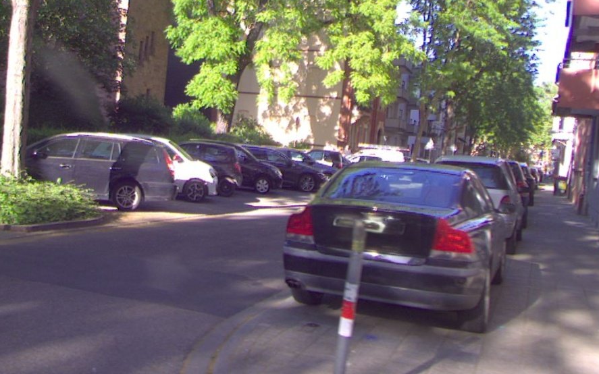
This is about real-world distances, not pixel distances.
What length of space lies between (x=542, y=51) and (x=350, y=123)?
20700mm

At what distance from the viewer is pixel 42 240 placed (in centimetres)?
922

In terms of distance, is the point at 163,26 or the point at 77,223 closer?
the point at 77,223

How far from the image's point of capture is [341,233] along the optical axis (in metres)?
5.79

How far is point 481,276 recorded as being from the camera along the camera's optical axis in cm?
569

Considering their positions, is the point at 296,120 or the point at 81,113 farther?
the point at 296,120

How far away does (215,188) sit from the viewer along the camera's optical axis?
17291mm

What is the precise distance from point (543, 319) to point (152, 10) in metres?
39.1

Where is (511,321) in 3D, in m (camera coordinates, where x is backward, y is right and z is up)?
(-6.72, 1.99, -1.22)

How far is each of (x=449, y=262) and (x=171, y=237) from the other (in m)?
6.06

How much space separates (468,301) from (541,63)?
59.3 metres

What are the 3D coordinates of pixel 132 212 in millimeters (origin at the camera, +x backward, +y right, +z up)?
(-13572, -3506, -523)

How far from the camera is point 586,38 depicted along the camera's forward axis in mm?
9622

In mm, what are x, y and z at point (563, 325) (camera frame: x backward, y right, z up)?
(-6675, 2445, -1243)

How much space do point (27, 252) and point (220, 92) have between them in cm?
3155

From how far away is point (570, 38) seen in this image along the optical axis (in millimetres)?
9307

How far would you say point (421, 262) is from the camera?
5570mm

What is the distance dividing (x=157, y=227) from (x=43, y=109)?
13.3 meters

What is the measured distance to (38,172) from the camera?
39.4 ft

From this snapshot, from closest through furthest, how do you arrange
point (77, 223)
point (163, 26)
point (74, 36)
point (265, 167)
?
point (77, 223), point (265, 167), point (74, 36), point (163, 26)

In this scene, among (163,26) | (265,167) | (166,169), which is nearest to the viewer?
(166,169)

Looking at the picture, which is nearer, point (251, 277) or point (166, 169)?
point (251, 277)

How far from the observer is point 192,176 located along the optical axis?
16989mm
